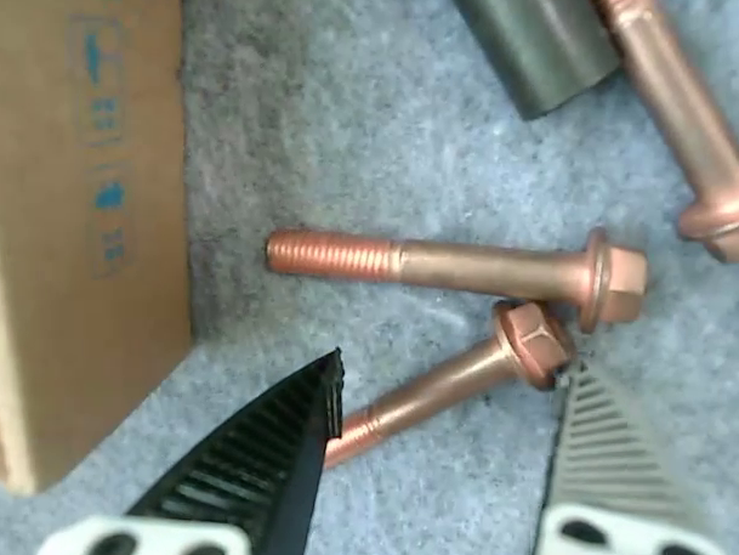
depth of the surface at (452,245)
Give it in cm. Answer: Approximately 11.8 centimetres
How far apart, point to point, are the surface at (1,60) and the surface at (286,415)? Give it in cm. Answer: Approximately 7.3 centimetres
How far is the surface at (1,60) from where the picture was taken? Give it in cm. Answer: Approximately 8.1 centimetres
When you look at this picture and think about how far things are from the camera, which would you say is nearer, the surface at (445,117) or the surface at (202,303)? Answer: The surface at (445,117)
